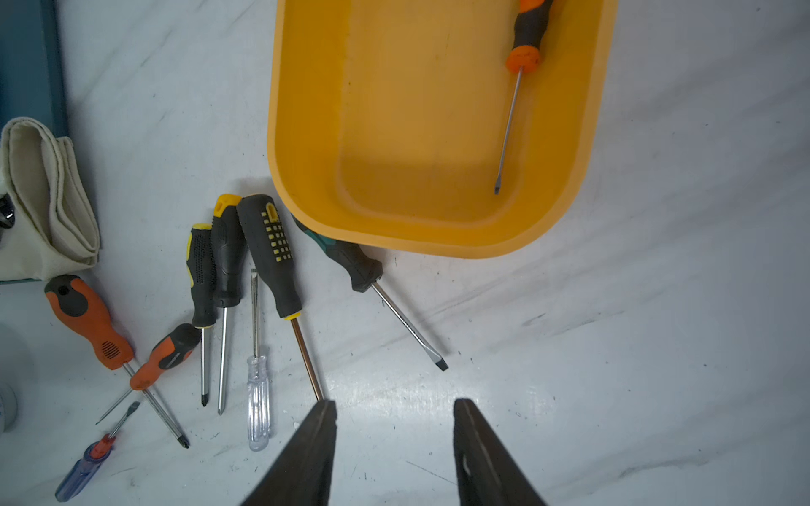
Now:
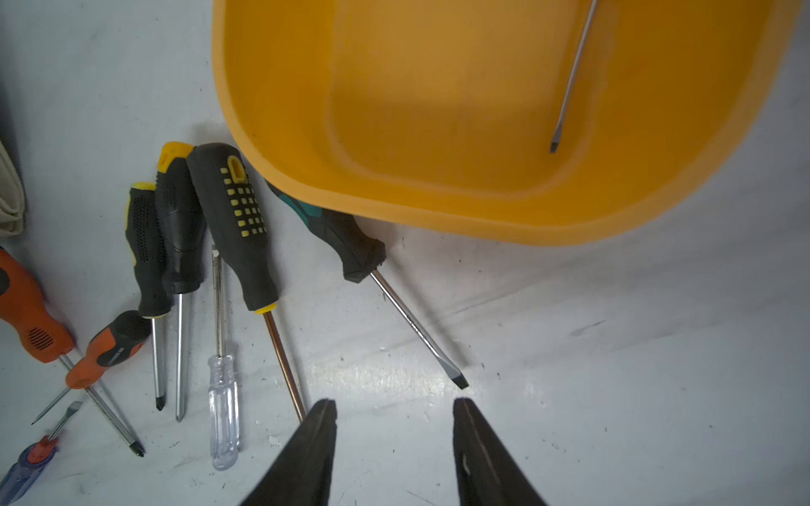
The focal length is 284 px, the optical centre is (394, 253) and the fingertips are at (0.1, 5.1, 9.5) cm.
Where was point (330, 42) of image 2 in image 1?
[339, 123]
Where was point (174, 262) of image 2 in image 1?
[222, 283]
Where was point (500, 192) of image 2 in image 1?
[463, 223]
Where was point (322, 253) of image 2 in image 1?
[335, 271]
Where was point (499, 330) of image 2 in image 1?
[470, 325]
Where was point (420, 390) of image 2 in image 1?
[413, 375]
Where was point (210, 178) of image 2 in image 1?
[254, 219]
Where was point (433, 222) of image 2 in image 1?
[416, 247]
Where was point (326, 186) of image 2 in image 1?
[340, 225]
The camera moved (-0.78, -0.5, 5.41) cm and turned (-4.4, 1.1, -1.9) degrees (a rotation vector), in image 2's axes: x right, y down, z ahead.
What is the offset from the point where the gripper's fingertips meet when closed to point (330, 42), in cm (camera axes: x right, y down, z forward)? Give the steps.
In image 1: (339, 123)
Lens distortion: small
Without the rotation = (339, 123) rotated by (4.4, -1.1, 1.9) degrees = (336, 93)
Shift in y = 93 - 42 = 51 px
Pixels from centre = 93 - 253 = -160 px
Depth = (focal length × move down - pixels from centre × move ahead) / shift = (284 × (-0.5) - (-160) × 5.41) / 51 = (-142 - (-865.6)) / 51 = 723.6 / 51 = 14.2 cm
Right of the camera ≈ -3.2 cm
Down from the camera ≈ -9.8 cm
Offset = (right, down, depth) - fingertips = (-3.2, -9.8, 14.2) - (0.1, 5.1, 9.5) = (-3.3, -14.9, 4.7) cm
If I closed now, would that point be between the fingertips? no
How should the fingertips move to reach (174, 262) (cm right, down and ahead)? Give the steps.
In image 1: (222, 283)
Lens distortion: small
Without the rotation = (222, 283) rotated by (4.4, -1.1, 1.9) degrees = (215, 255)
Shift in x = 215 - 174 = 41 px
Pixels from centre = 215 - 394 = -179 px
Depth = (focal length × move right - pixels from centre × move ahead) / shift = (284 × (-0.78) - (-179) × 5.41) / 41 = (-221.52 - (-968.39)) / 41 = 746.87 / 41 = 18.2 cm
Right of the camera = (x - centre x) × depth / focal length = (174 - 394) × 18.2 / 284 = -14.1 cm
Down from the camera = (y - centre y) × depth / focal length = (262 - 253) × 18.2 / 284 = 0.6 cm
Offset = (right, down, depth) - fingertips = (-14.1, 0.6, 18.2) - (0.1, 5.1, 9.5) = (-14.2, -4.5, 8.7) cm
If I closed now, would that point be between the fingertips? no
